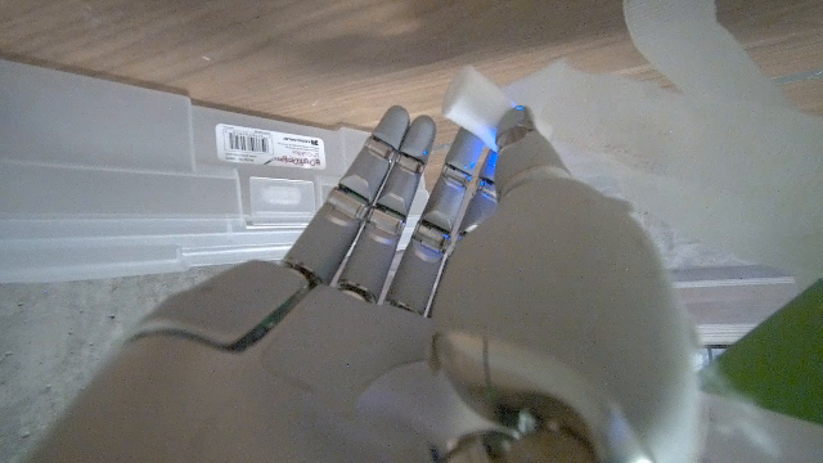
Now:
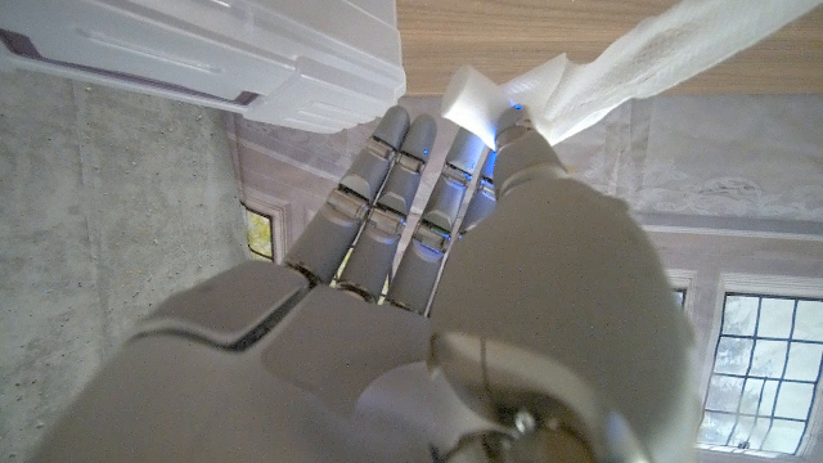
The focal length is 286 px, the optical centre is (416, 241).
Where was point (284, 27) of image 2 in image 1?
hidden
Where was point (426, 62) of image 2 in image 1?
hidden
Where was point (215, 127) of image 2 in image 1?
hidden
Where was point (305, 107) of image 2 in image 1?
hidden
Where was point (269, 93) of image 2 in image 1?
hidden
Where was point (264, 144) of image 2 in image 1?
hidden
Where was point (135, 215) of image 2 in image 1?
hidden
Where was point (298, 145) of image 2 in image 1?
hidden
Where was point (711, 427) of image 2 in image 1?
out of view
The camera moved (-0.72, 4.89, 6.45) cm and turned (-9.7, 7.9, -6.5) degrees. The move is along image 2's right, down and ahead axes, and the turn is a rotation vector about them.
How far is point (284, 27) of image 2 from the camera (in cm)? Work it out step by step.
In image 1: hidden, so can't triangulate
Depth ≈ 16.0 cm
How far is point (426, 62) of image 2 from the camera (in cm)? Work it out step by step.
In image 1: hidden, so can't triangulate
Depth ≈ 37.9 cm
